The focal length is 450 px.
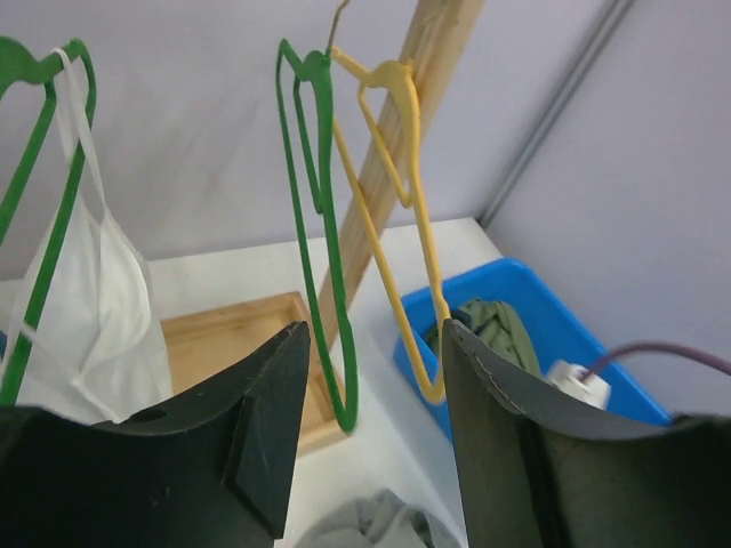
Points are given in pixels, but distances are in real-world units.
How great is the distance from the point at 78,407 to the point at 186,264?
0.494 meters

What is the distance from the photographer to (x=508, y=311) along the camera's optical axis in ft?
2.670

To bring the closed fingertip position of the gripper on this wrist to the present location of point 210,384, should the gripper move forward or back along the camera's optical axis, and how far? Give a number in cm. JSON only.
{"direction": "back", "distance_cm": 5.7}

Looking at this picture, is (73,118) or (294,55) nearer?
(73,118)

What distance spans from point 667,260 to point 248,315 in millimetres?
712

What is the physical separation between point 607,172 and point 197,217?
29.18 inches

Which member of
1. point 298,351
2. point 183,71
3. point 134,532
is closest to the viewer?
point 134,532

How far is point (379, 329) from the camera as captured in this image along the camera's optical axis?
2.593 feet

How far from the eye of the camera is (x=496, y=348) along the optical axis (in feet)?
2.543

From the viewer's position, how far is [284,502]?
11.5cm

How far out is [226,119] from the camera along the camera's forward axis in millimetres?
619

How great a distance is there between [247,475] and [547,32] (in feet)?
2.854

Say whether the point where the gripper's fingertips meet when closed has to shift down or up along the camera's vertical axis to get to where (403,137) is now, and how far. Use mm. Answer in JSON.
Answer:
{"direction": "up", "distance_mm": 121}

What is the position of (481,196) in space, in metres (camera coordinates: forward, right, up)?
(1.055, 0.260, 0.184)

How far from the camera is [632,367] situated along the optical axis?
2.784 feet

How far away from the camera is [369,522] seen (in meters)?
0.555

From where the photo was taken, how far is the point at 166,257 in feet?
2.497

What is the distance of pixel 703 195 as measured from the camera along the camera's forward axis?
2.303 ft

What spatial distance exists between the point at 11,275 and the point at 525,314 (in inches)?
33.15

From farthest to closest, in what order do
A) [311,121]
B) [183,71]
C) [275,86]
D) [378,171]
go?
[311,121], [275,86], [183,71], [378,171]

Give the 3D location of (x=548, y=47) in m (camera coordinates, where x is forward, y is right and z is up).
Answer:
(0.779, 0.313, 0.401)

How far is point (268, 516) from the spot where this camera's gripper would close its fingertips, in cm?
6.6

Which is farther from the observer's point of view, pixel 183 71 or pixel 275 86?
pixel 275 86

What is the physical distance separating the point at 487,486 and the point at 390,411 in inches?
24.63

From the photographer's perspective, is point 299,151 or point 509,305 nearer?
point 299,151

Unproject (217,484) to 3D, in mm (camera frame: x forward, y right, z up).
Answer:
(67, -23, -32)

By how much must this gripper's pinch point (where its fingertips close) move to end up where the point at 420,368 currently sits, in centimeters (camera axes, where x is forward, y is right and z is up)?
(18.1, 3.6, -5.0)
